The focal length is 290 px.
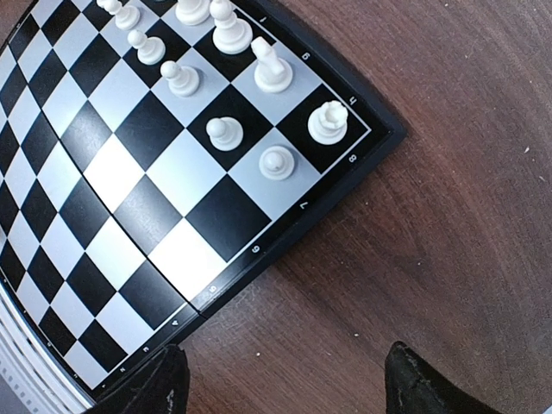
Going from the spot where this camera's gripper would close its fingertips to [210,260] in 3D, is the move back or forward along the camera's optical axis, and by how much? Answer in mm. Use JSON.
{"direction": "forward", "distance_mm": 50}

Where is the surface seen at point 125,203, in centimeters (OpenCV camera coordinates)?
(-8.3, -0.1, 14.3)

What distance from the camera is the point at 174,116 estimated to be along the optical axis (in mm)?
137

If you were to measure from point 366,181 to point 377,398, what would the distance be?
14.5cm

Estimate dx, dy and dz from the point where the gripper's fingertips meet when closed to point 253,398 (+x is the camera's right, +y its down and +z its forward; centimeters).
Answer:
(-2.0, 7.4, 7.4)

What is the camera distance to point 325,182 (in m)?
0.136

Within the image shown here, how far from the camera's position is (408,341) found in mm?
156

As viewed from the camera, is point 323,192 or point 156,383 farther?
point 323,192

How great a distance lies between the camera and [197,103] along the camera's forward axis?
13.6 cm

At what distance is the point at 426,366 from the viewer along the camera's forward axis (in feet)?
0.227

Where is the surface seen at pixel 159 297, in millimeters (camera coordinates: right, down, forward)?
(-66, 51, 146)

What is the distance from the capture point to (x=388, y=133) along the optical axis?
0.131 metres

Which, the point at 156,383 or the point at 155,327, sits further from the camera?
the point at 155,327

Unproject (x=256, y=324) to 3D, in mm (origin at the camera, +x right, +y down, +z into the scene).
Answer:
(-14, 70, 161)

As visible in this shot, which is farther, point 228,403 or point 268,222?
point 228,403

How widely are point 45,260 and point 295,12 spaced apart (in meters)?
0.223

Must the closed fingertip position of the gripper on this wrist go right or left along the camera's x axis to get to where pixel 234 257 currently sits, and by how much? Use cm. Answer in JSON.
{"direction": "left", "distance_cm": 2.4}

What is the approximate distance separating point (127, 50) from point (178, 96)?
48 mm

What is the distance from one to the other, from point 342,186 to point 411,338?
10.7 cm

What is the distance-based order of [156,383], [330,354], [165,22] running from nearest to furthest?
1. [156,383]
2. [165,22]
3. [330,354]

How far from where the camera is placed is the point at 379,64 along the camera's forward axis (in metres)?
0.144

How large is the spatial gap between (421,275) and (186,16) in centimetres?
19.2

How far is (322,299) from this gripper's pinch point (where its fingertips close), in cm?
6.8

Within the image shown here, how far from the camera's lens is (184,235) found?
14.2 cm

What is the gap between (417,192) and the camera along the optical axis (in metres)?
0.149

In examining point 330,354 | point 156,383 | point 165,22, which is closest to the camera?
point 156,383

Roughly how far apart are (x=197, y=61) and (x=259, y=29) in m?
0.035
